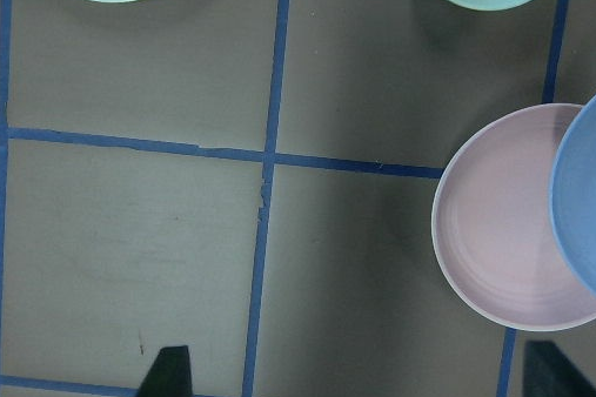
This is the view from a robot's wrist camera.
The distance from the gripper fingertips to the pink plate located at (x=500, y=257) is what? Give it in inches.

approx. 14.8 inches

